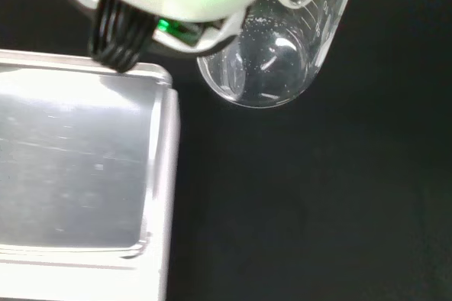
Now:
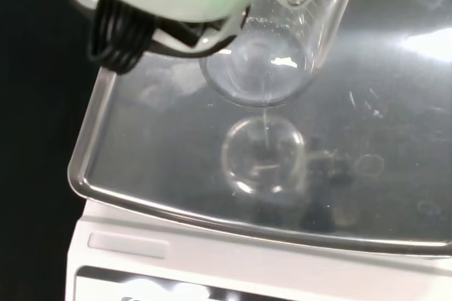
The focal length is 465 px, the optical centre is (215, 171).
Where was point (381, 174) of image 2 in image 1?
[99, 206]
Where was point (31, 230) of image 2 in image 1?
out of view
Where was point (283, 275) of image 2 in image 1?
[31, 281]
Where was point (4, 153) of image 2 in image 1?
out of view
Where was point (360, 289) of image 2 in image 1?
[84, 285]
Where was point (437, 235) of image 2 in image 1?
[129, 243]
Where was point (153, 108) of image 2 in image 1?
out of view
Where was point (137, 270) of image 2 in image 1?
out of view
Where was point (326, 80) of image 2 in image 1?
[70, 145]
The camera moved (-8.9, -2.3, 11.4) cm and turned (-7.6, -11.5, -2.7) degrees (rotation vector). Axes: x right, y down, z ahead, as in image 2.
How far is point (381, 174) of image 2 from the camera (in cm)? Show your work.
Same point in image 1: (99, 206)
Lens distortion: small
Without the rotation = (99, 206) rotated by (7.6, 11.5, 2.7) degrees = (195, 141)
Shift in x = 195 - 381 = -186 px
Pixels from centre = 195 - 215 = -20 px
Depth = (focal length * move right - pixels from centre * move ahead) / shift = (465 * (-8.9) - (-20) * 11.4) / (-186) = (-4138.5 - (-228)) / (-186) = -3910.5 / (-186) = 21.0 cm
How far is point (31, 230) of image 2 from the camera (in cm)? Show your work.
Same point in image 1: out of view, so can't triangulate
Depth ≈ 24.6 cm
